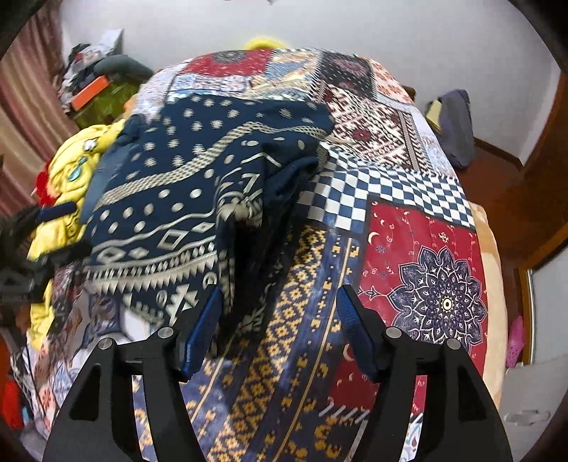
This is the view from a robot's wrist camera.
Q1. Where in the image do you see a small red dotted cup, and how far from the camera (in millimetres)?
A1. Not in the image.

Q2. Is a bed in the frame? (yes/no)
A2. Yes.

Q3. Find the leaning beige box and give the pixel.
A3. Leaning beige box not visible.

